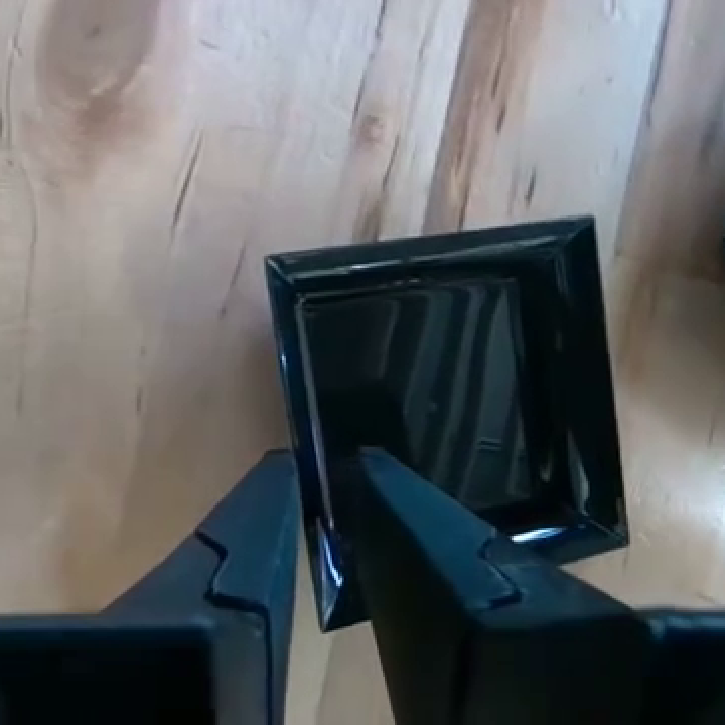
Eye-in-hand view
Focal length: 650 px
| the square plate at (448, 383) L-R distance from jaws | right: 2.2 cm |
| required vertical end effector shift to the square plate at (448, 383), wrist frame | up: 1.1 cm |
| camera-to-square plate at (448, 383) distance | 11.8 cm |
